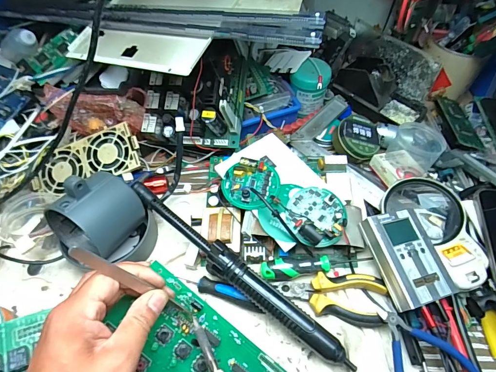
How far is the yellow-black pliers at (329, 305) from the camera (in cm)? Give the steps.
Edge pixels: (273, 285), (387, 293)
Physical size across the line of sight ≈ 12.8 cm
Size in the image = sqrt((387 - 273)^2 + (293 - 285)^2) = 114 px
Focal length ≈ 340 px
Distance = focal length * physical size / size in the image = 340 * 12.8 / 114 = 38.2 cm
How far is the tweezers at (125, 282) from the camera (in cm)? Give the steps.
Edge pixels: (69, 249), (193, 316)
Physical size across the line of sight ≈ 11.6 cm
Size in the image = sqrt((193 - 69)^2 + (316 - 249)^2) = 141 px
Distance = focal length * physical size / size in the image = 340 * 11.6 / 141 = 28.0 cm
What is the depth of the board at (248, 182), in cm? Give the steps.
Edge pixels: (220, 184), (281, 184)
Physical size across the line of sight ≈ 7.4 cm
Size in the image = 281 - 220 = 61 px
Distance = focal length * physical size / size in the image = 340 * 7.4 / 61 = 41.2 cm
